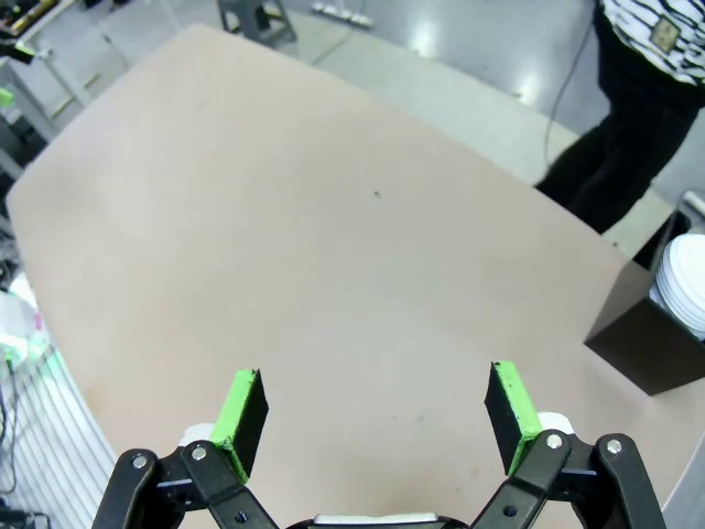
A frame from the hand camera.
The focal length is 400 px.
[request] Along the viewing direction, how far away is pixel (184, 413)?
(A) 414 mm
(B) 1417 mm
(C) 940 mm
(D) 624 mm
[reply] A
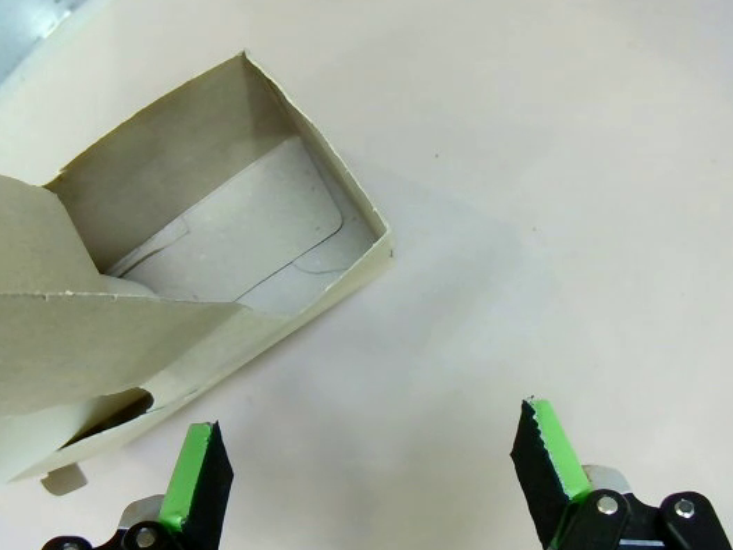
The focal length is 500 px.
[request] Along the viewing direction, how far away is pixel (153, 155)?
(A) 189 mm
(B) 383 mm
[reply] A
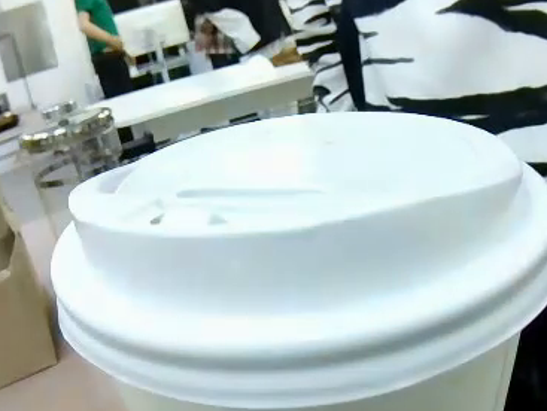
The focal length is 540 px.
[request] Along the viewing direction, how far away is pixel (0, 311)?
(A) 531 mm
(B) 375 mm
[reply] B
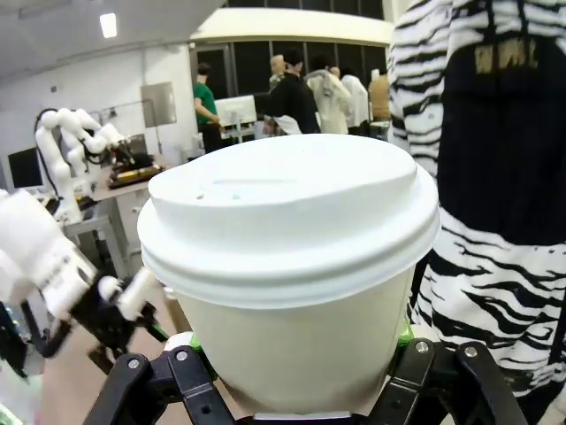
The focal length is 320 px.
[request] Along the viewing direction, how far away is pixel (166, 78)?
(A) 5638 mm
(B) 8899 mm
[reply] A
